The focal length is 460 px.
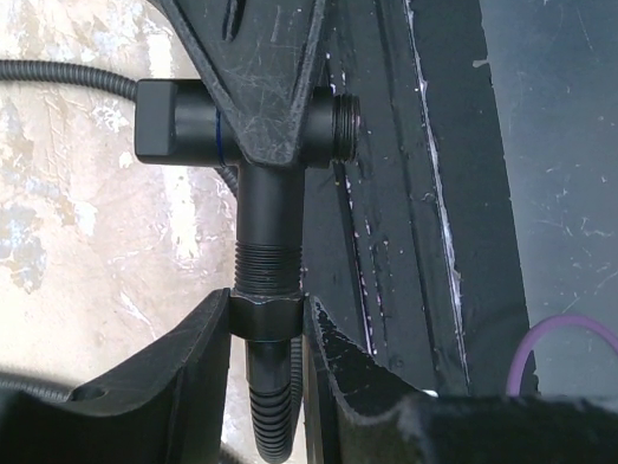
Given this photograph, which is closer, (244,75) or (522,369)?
(244,75)

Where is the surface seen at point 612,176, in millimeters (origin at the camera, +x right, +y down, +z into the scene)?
(210, -38, 324)

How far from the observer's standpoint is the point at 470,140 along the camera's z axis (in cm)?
31.8

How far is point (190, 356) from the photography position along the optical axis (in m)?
0.09

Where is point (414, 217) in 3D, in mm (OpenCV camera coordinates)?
(72, -10, 318)

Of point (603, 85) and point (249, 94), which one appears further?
point (603, 85)

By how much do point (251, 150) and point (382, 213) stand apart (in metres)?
0.21

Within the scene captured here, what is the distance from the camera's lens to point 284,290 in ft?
0.43

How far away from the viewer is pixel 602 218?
12.71 inches

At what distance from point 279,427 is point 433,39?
10.85 inches

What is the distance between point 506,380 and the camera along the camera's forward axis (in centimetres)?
31.9

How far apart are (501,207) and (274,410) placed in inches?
9.35

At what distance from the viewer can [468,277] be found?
0.32 m

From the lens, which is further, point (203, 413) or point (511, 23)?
point (511, 23)

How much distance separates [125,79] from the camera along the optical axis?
307 millimetres

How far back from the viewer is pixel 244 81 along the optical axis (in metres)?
0.12

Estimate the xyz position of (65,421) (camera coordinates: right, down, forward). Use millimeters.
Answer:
(-22, 17, 40)

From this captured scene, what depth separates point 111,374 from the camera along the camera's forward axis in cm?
8.1

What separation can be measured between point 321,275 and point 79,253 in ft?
0.55

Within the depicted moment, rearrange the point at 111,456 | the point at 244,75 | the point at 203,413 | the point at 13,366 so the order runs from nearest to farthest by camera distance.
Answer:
the point at 111,456 < the point at 203,413 < the point at 244,75 < the point at 13,366

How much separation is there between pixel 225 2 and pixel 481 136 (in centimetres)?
24.7

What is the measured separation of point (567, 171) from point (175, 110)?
29.1cm

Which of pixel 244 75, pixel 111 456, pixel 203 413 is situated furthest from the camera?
pixel 244 75
